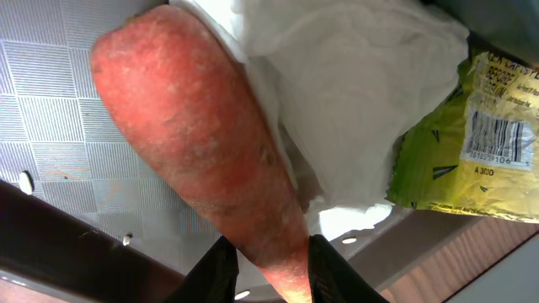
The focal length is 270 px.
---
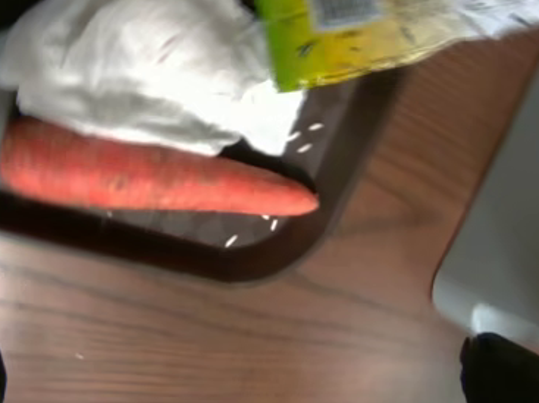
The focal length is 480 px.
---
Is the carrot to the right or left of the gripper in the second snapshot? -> left
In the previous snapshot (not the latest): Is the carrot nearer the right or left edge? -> left
